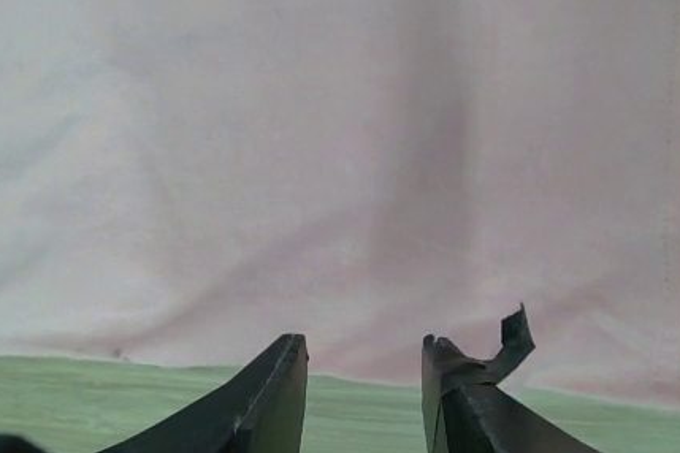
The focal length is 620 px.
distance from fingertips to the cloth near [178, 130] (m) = 0.12
